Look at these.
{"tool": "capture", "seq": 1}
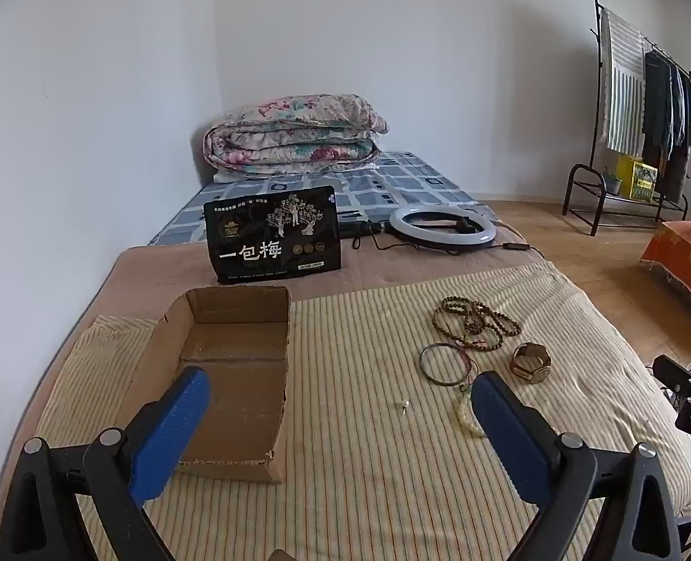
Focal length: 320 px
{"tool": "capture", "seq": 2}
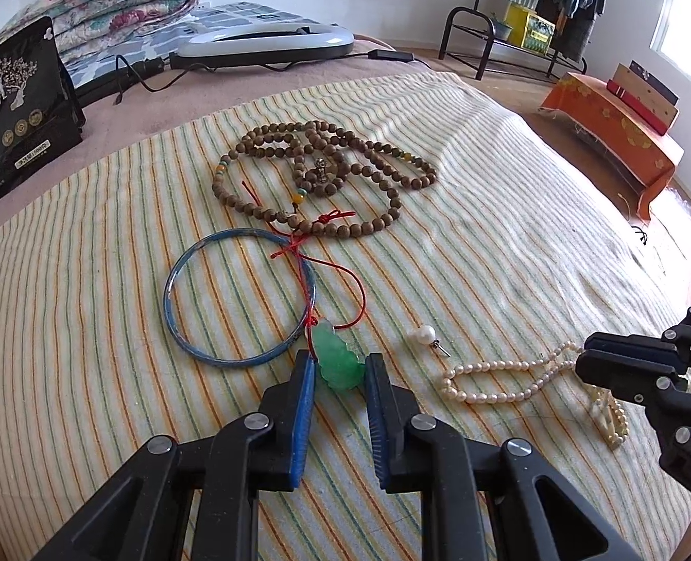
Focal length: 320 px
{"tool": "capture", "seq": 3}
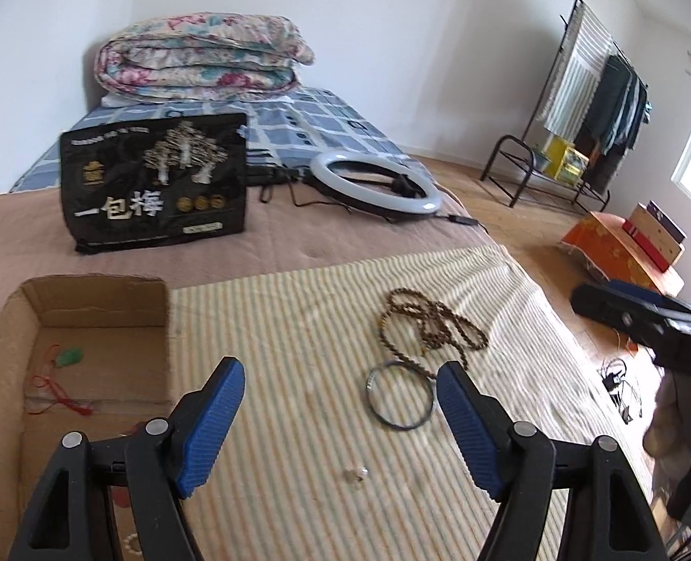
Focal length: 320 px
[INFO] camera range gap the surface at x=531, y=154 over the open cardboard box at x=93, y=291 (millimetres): 1301
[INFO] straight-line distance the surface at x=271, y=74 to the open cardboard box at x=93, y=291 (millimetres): 996
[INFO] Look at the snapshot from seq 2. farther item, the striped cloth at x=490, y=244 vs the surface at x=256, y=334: striped cloth at x=490, y=244
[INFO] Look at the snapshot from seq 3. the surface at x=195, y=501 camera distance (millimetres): 165
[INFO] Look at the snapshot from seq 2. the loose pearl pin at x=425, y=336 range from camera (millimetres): 133
